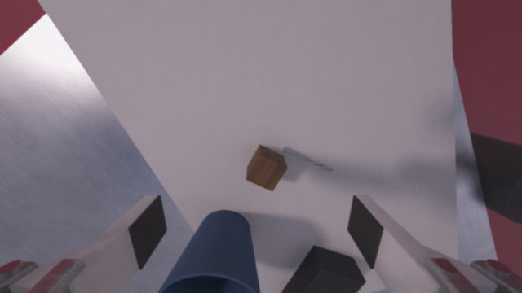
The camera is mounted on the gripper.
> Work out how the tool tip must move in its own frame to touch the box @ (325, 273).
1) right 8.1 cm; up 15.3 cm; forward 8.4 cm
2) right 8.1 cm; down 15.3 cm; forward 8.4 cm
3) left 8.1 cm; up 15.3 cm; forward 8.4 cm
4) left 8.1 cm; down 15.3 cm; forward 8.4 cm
2
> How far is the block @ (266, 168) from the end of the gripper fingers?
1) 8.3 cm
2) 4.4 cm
1
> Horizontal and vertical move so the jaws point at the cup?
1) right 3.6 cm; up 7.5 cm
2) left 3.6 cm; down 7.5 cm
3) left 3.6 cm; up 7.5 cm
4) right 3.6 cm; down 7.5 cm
2
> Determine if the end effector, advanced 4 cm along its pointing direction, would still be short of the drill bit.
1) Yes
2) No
1
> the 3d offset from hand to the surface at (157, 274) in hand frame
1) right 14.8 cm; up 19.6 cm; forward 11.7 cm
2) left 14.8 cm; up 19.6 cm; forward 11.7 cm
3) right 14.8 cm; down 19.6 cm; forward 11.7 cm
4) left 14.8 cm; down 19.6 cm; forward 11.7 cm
4
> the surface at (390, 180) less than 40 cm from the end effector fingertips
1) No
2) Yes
2
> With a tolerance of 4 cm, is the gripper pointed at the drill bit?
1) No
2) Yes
1
